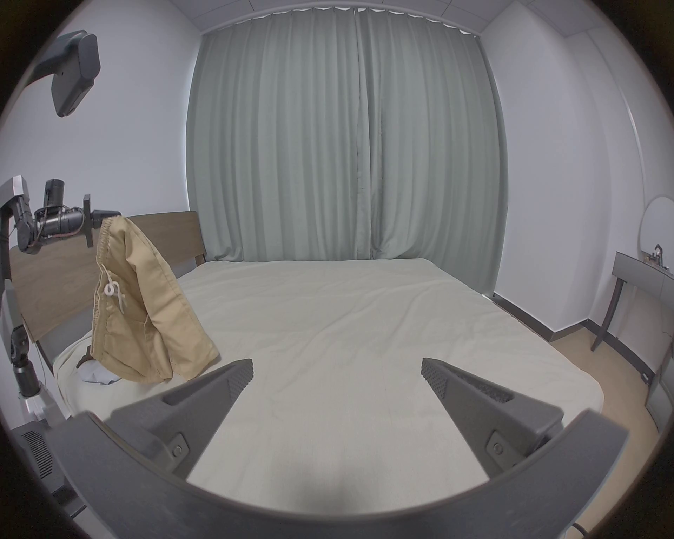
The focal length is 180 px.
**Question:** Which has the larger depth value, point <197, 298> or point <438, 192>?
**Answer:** Point <438, 192> lies farther out.

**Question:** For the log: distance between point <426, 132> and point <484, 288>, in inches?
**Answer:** Somewhere around 58.8 in.

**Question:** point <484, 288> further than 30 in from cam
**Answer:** yes

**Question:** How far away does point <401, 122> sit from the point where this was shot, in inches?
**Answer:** About 43.7 in.

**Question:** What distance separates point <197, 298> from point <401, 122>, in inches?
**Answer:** That's roughly 70.2 in.

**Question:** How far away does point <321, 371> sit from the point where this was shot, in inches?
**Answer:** I'd say 16.6 in.

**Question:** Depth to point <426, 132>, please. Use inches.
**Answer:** The camera is 43.6 in from point <426, 132>.

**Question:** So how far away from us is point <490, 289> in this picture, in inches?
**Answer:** Around 56.8 in.

